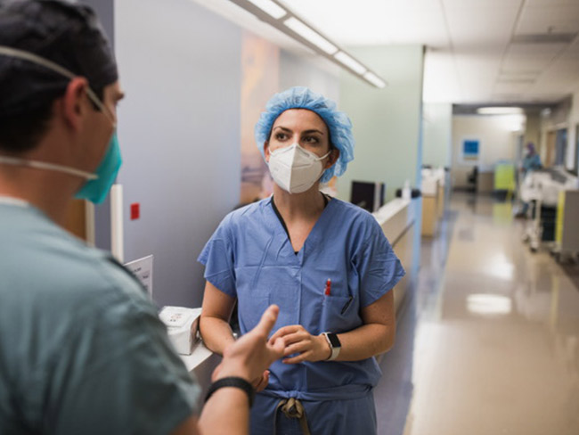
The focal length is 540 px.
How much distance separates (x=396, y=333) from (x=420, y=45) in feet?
11.0

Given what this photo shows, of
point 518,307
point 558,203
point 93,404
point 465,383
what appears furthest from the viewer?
point 558,203

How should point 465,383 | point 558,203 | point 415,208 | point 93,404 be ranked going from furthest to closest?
point 558,203
point 415,208
point 465,383
point 93,404

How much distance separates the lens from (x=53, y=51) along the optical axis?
650 millimetres

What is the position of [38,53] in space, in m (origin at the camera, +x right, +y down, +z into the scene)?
(-0.29, -0.19, 0.64)

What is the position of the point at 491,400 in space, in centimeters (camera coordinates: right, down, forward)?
(131, 119, 353)

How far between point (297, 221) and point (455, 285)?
17.0 feet

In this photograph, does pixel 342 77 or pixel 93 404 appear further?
pixel 342 77

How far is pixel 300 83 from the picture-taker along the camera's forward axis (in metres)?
7.30

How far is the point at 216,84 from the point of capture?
5.21 metres

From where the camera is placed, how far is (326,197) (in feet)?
5.56

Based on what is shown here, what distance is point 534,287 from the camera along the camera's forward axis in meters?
6.28

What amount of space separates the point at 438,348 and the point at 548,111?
41.6 feet

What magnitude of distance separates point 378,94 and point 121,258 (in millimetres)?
3726

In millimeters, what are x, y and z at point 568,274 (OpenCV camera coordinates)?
(3543, 729, 6906)

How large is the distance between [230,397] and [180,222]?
3.95m

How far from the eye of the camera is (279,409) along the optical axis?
4.78 feet

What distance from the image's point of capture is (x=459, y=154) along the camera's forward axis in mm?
19688

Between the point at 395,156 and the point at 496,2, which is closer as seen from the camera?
the point at 496,2

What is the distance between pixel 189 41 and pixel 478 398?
3.60 metres

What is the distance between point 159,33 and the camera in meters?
4.21

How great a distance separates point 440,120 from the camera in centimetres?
1329
